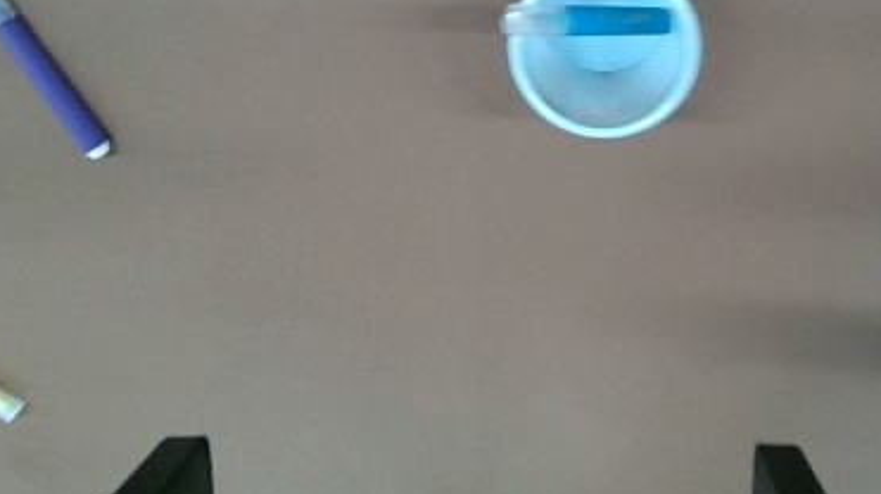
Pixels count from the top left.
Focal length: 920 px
[request] The cup located at [606, 105]: lateral and vertical shift needed to align the TCP? [centimetres] Leave out the unit. Use signs: + is right and down.
[reply] 4.2, -3.7
[request] Quick check: fingertips to the cup located at [606, 105], along the approach axis, how far? [centimetres] Leave out the unit.
[reply] 31.8
